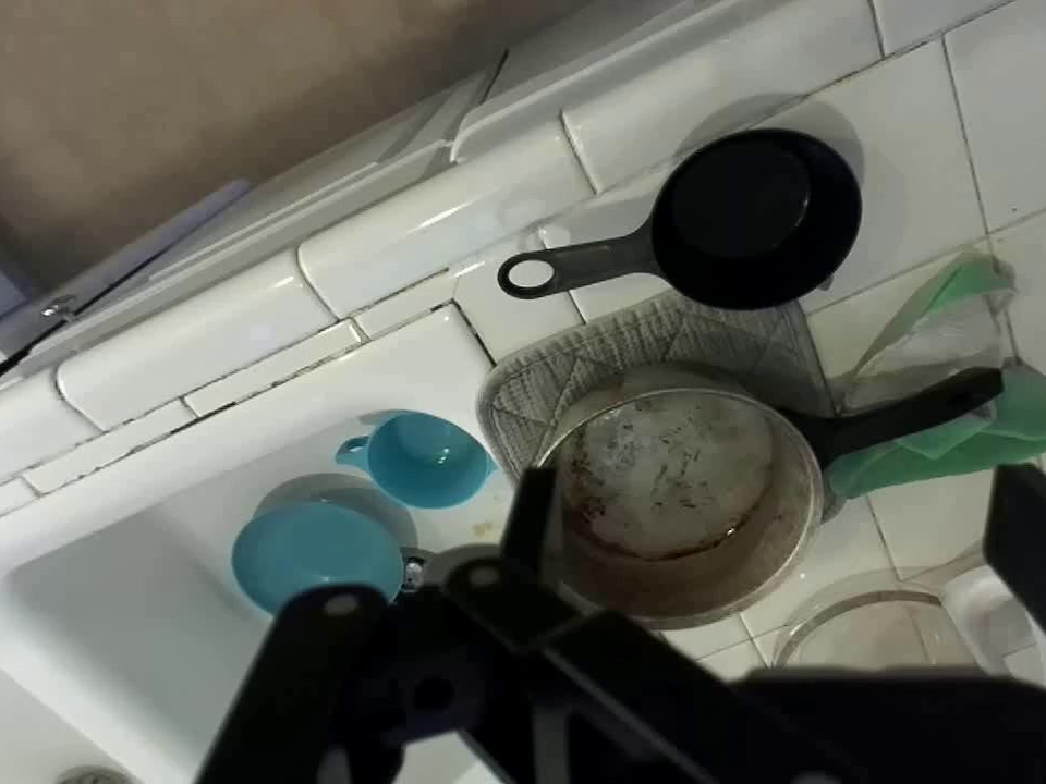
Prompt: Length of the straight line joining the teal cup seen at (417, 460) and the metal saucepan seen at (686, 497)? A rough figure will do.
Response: Approx. 10 inches

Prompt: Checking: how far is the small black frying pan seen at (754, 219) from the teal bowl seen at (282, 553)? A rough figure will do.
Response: Approx. 21 inches

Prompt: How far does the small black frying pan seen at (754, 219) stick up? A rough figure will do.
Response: Approx. 2 inches

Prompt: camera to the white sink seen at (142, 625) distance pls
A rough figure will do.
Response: Approx. 25 inches

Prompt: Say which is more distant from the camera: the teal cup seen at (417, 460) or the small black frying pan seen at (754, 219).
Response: The teal cup

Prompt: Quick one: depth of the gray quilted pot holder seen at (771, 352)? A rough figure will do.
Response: Approx. 18 inches

